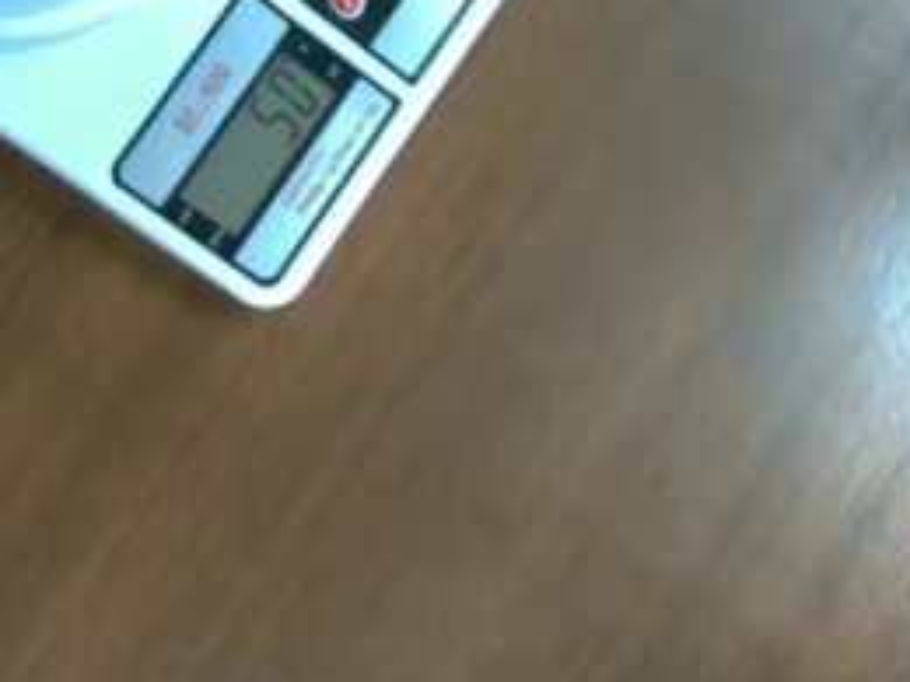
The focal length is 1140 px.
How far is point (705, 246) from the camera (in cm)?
36.0
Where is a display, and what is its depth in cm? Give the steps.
Location: (278, 113)
Opposite edges: (206, 217), (309, 72)
Size in pixels = √((309 − 206)² + (217 − 72)²) = 178 px
Physical size ≈ 5.1 cm
Depth = focal length × physical size / size in pixels = 1140 × 5.1 / 178 = 32.7 cm
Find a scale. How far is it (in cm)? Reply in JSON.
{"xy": [208, 68], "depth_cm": 31.9}
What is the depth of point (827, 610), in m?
0.360
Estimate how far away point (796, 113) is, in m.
0.366
